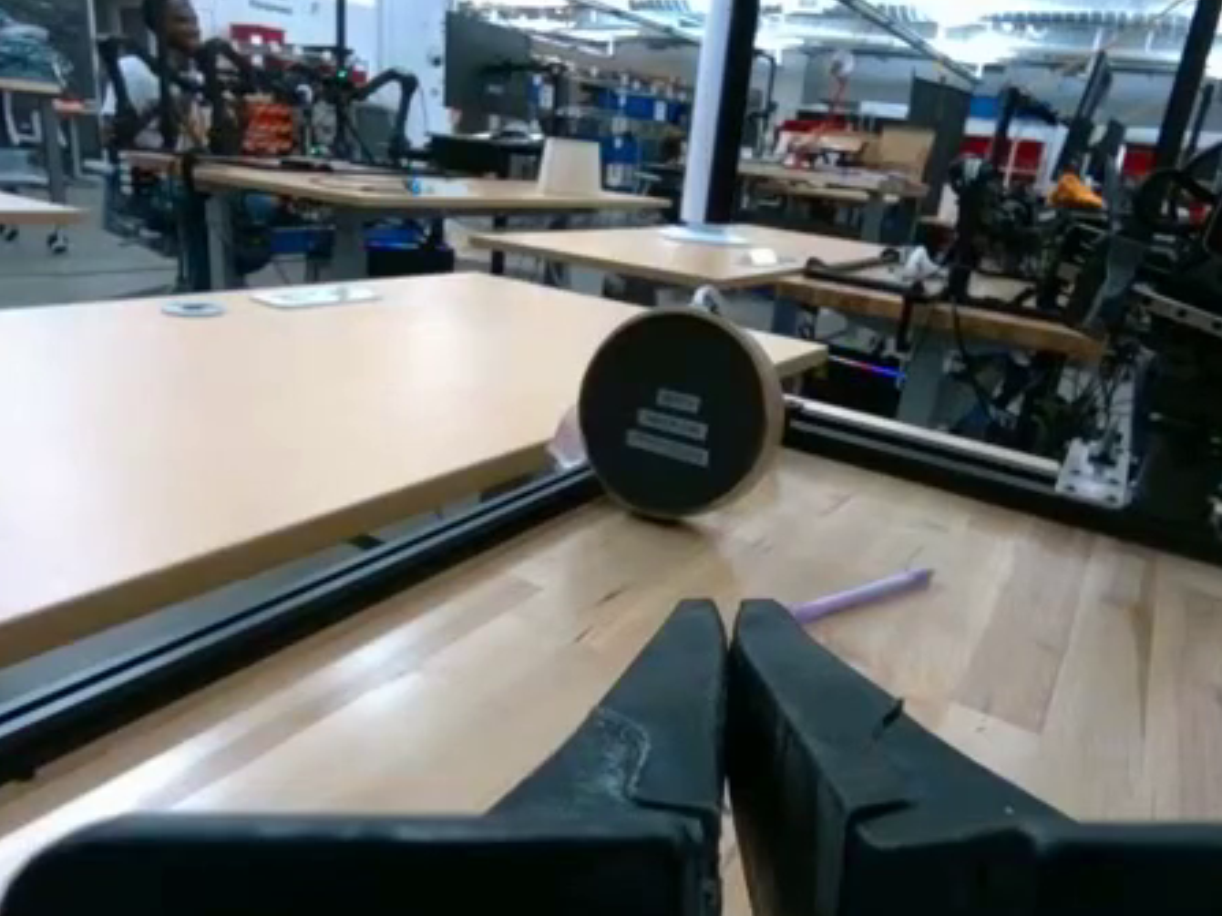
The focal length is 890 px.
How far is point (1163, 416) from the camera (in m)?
0.653
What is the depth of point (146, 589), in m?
0.510
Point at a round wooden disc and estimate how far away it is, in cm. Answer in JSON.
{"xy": [682, 386], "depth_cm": 58.7}
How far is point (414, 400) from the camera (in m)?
0.878
